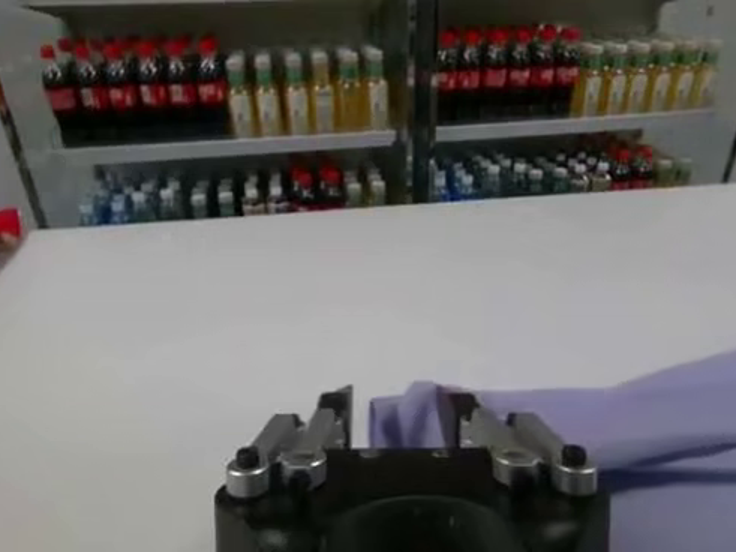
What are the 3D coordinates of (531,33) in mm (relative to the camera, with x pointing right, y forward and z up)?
(451, 1372, 667)

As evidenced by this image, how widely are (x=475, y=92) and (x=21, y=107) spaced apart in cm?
113.8

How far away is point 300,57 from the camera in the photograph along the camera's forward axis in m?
1.286

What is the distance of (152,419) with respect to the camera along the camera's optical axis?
1.008ft

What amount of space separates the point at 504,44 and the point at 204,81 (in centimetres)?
79.8

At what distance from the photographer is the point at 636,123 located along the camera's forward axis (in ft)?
4.754

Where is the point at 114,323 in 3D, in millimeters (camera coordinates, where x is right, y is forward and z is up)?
(-209, 403, -39)

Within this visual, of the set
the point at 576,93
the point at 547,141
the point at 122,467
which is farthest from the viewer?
the point at 547,141

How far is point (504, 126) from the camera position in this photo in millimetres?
1403

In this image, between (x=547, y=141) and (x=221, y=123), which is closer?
(x=221, y=123)

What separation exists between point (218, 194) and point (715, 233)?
4.043 feet

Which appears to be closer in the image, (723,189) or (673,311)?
(673,311)

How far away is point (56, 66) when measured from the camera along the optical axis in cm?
118.7

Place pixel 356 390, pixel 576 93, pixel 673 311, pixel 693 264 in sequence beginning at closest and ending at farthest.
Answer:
pixel 356 390
pixel 673 311
pixel 693 264
pixel 576 93

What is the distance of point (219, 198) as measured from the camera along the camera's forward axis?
4.569ft

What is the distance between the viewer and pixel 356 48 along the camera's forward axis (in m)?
1.344

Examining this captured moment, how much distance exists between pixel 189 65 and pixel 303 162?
16.75 inches

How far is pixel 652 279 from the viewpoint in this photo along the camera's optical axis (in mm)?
451

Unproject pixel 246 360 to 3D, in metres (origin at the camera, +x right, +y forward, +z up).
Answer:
(-0.088, 0.357, -0.062)

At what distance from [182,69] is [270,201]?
39.6cm

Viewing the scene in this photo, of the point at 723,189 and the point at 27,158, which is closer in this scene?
the point at 723,189

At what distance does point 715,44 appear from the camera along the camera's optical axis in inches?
56.24

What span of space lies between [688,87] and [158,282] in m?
1.610
